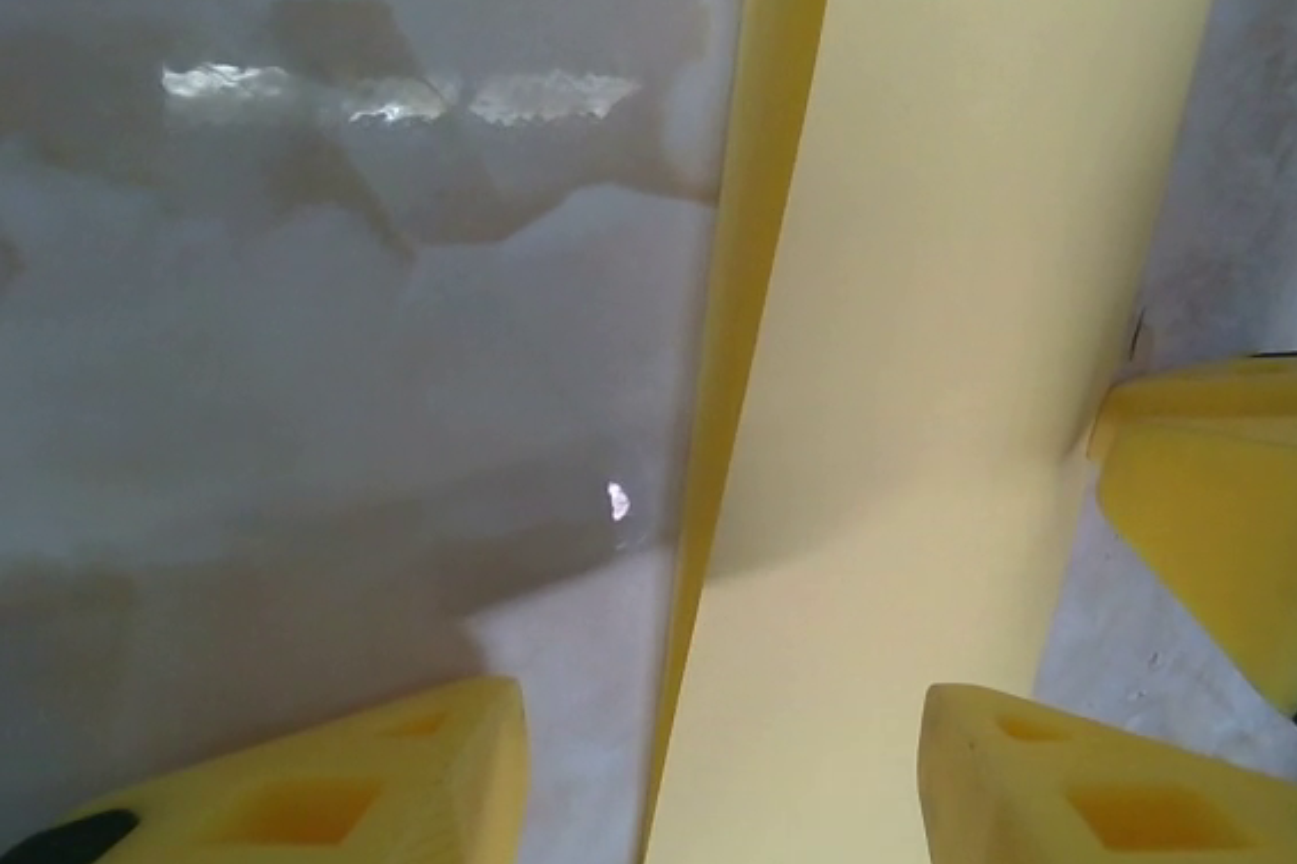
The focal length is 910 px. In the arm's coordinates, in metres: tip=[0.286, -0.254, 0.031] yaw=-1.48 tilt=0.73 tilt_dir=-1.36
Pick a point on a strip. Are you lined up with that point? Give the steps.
Strip: at (963, 296)
Spot straight below the gripper: (627, 644)
Offset right in the picture ≈ 0.055 m
Offset up in the picture ≈ 0.033 m
Picture right, in the arm's axes = (cos(yaw), sin(yaw)) = (cos(-1.48), sin(-1.48)) = (0.091, -0.996)
Picture up, in the arm's axes = (-sin(yaw), cos(yaw)) = (0.996, 0.091)
Move = offset right × picture right + offset up × picture up = 0.055 × (0.091, -0.996) + 0.033 × (0.996, 0.091) = (0.038, -0.052) m
Target = tip + move = (0.286, -0.254) + (0.038, -0.052) = (0.324, -0.306) m
Length of the move = √(0.038² + (-0.052)²) = 0.064 m
Lined up (within 0.02 m)? 0.064 ≥ 0.02, so no
